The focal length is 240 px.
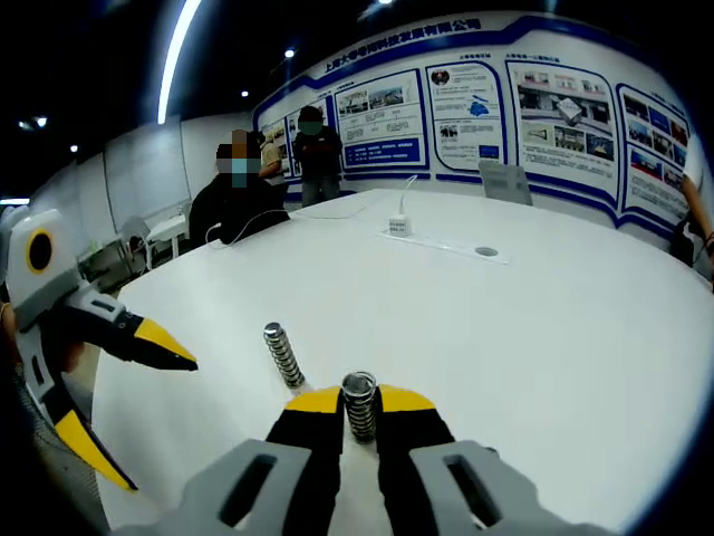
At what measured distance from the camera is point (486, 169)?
106.7 centimetres

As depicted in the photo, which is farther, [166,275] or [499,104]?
[499,104]

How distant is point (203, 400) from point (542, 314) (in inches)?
13.64

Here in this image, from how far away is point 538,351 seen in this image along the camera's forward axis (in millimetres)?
160

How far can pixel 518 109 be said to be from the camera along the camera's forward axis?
3.915 ft

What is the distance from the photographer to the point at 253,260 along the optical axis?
1.392 feet

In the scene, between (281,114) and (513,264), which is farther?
(281,114)

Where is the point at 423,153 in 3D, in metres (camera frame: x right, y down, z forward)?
(0.607, -1.197, 2.013)

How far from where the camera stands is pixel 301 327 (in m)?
0.234

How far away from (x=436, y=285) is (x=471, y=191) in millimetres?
2005

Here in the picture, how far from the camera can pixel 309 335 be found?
8.75 inches

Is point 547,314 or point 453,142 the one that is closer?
point 547,314

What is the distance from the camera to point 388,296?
0.271 metres

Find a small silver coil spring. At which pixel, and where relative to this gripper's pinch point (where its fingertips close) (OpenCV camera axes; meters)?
(359, 408), offset (-0.005, 0.003, -0.023)

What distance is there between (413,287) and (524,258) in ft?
0.710

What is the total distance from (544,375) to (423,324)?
128 millimetres

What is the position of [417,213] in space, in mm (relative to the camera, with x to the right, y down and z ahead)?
(155, -171, 616)

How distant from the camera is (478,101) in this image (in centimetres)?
138.1
